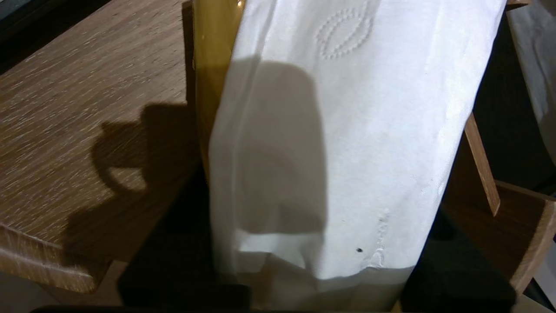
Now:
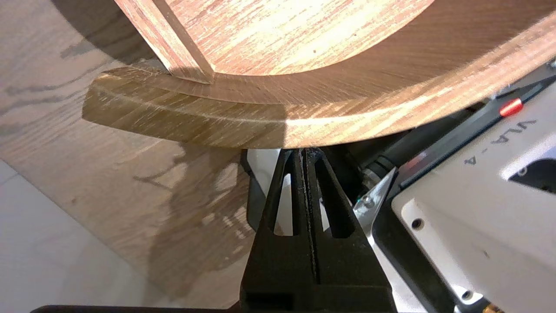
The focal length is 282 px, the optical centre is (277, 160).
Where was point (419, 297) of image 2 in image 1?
out of view
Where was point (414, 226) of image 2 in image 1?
out of view
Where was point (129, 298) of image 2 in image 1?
out of view
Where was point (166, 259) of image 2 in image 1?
out of view
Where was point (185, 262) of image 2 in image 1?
out of view
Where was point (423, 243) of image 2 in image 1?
out of view
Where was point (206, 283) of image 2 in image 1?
out of view
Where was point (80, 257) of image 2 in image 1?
out of view
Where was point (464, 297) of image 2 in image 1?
out of view
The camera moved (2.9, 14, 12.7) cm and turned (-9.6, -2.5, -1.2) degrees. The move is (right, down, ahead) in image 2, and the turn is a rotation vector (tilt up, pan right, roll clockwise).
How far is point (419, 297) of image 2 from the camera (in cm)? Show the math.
Same point in image 1: out of view, so can't triangulate
Depth ≈ 26.9 cm
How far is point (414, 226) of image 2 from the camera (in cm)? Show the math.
Same point in image 1: out of view, so can't triangulate
Depth ≈ 26.0 cm
